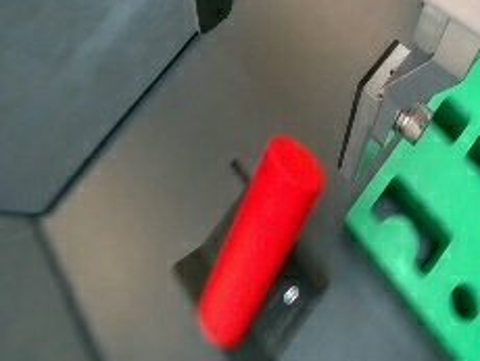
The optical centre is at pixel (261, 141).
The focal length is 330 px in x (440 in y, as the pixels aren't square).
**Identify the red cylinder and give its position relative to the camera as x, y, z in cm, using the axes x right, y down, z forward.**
(1.9, 2.3, 23.7)

